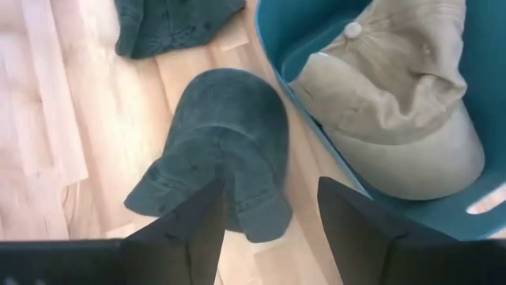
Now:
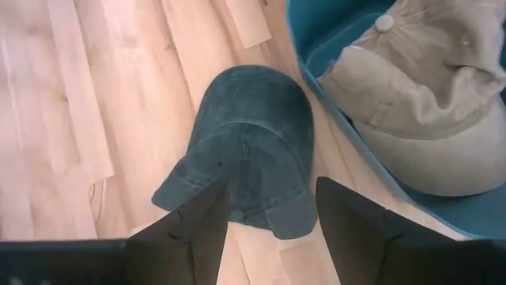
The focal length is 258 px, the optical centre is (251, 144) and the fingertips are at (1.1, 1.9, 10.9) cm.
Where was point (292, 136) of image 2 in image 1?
[265, 140]
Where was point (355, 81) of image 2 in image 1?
[322, 88]
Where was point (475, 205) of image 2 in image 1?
[439, 209]
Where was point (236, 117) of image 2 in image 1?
[210, 121]
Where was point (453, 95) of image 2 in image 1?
[414, 102]
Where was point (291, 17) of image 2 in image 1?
[259, 24]
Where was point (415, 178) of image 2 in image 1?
[383, 182]
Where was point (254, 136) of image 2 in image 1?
[228, 140]
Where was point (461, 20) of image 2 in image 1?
[422, 30]
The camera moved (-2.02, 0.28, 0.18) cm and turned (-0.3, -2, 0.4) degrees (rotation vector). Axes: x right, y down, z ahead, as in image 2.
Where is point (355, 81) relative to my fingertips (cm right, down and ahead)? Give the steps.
Same point in image 1: (322, 88)
Lens distortion: small
Without the rotation = (322, 88) rotated by (0.3, 2, -0.4) degrees = (331, 85)
Parallax in x = 331 - 355 = -24 px
Pixels from centre = 331 - 251 = 80 px
Depth = (focal length * move right - pixels from centre * move ahead) / parallax = (258 * (-2.02) - 80 * 0.18) / (-24) = (-521.16 - 14.4) / (-24) = -535.56 / (-24) = 22.3 cm
Right of the camera = (x - centre x) * depth / focal length = (355 - 251) * 22.3 / 258 = 9.0 cm
Down from the camera = (y - centre y) * depth / focal length = (81 - 144) * 22.3 / 258 = -5.4 cm
Offset = (right, down, depth) - fingertips = (9.0, -5.4, 22.3) - (1.1, 1.9, 10.9) = (7.9, -7.3, 11.4) cm
Between the fingers? no
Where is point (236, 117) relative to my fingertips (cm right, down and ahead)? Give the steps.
Same point in image 1: (210, 121)
Lens distortion: small
Without the rotation = (210, 121) rotated by (0.3, 2, -0.4) degrees = (219, 120)
Parallax in x = 219 - 236 = -17 px
Pixels from centre = 219 - 251 = -32 px
Depth = (focal length * move right - pixels from centre * move ahead) / parallax = (258 * (-2.02) - (-32) * 0.18) / (-17) = (-521.16 - (-5.76)) / (-17) = -515.4 / (-17) = 30.3 cm
Right of the camera = (x - centre x) * depth / focal length = (236 - 251) * 30.3 / 258 = -1.8 cm
Down from the camera = (y - centre y) * depth / focal length = (117 - 144) * 30.3 / 258 = -3.2 cm
Offset = (right, down, depth) - fingertips = (-1.8, -3.2, 30.3) - (1.1, 1.9, 10.9) = (-2.9, -5.1, 19.4) cm
Between the fingers? no
